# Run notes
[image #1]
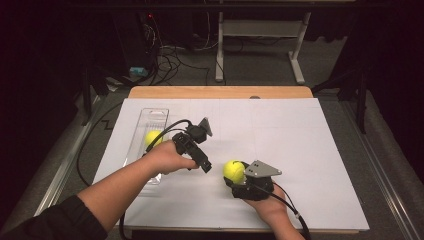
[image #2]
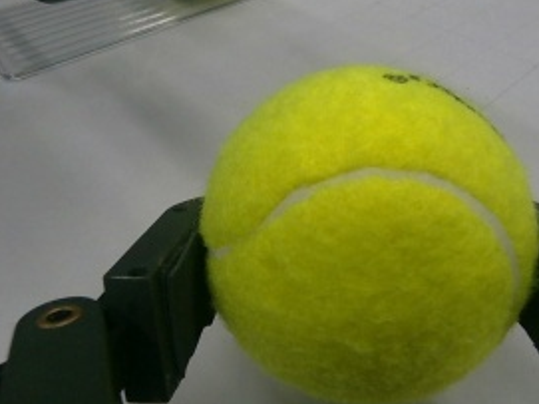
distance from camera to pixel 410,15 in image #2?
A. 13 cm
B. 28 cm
B. 28 cm
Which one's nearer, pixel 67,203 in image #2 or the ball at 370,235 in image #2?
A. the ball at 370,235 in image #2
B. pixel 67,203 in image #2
A. the ball at 370,235 in image #2
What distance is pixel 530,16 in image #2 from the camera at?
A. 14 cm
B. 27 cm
B. 27 cm
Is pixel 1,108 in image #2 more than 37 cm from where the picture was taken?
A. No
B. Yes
A. No
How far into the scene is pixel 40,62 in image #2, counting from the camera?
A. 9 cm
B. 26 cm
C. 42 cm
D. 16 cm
B. 26 cm
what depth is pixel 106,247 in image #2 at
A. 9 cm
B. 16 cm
B. 16 cm
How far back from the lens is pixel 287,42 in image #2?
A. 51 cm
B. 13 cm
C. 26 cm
C. 26 cm
